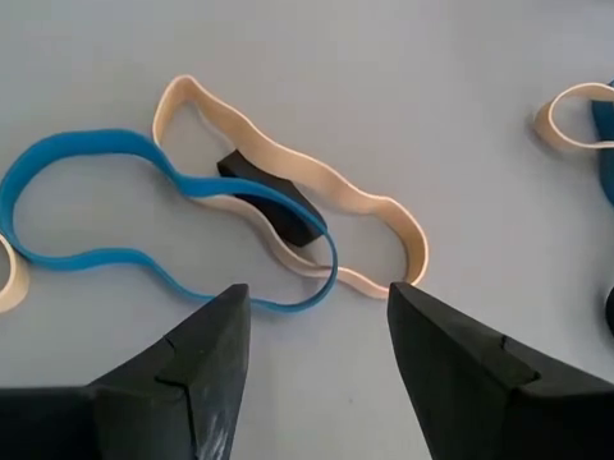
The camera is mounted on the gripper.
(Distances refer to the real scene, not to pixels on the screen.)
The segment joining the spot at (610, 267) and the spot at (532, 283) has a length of fifty-five millimetres.
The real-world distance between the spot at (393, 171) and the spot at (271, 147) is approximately seventy-four millimetres.
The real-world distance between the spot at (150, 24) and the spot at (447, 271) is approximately two hundred eight millimetres.
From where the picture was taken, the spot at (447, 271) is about two hundred sixteen millimetres away.
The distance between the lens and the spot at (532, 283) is two hundred twenty-six millimetres.
